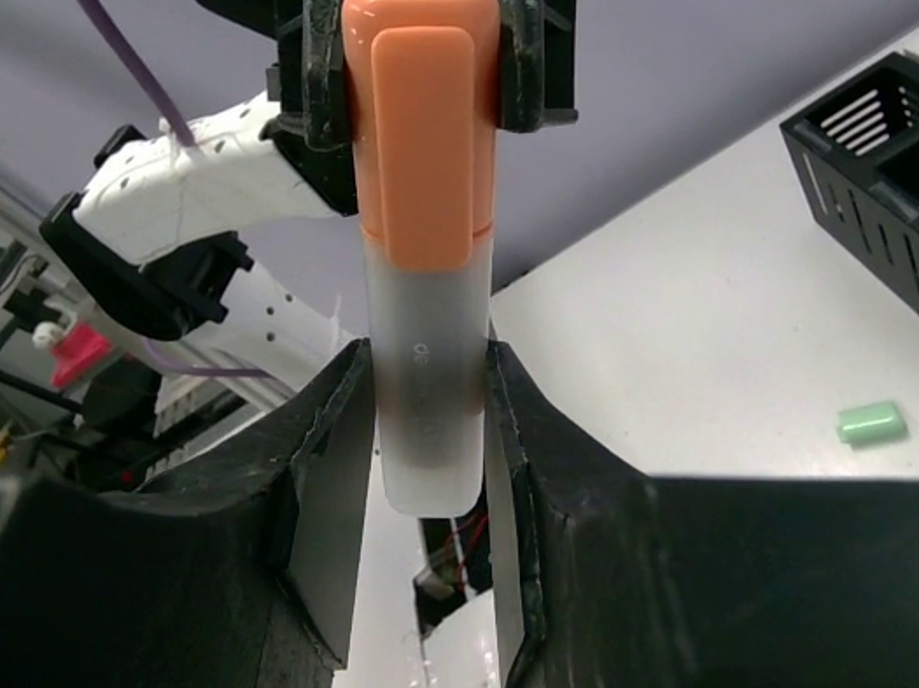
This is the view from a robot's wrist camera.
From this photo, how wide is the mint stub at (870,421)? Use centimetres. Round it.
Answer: It's about 3 centimetres across.
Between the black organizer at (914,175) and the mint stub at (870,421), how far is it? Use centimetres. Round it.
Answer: My estimate is 19 centimetres.
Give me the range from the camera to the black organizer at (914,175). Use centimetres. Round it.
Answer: Depth: 52 centimetres.
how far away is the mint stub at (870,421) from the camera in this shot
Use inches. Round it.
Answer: It's about 20 inches away.
